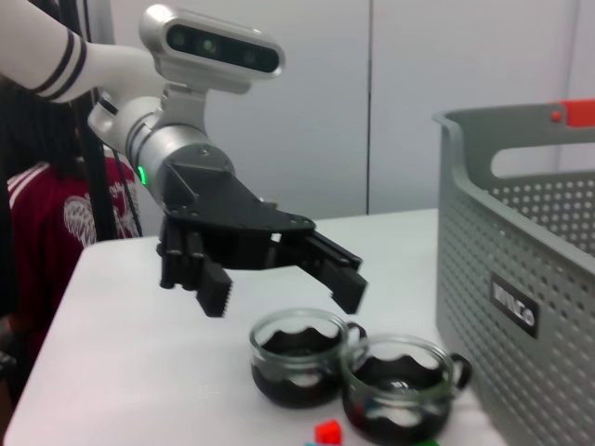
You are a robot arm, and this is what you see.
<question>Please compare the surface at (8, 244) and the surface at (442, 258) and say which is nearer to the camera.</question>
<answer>surface at (442, 258)</answer>
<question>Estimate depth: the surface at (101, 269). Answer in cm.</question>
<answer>65.9</answer>
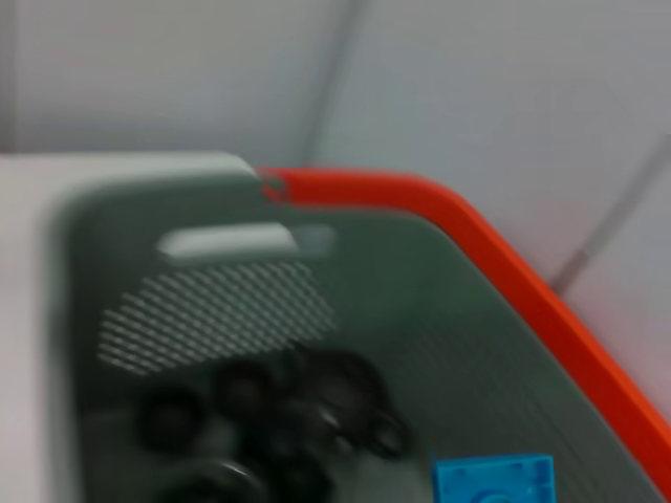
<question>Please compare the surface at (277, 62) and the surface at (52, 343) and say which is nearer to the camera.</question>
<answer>surface at (52, 343)</answer>
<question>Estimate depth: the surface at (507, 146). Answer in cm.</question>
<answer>42.8</answer>
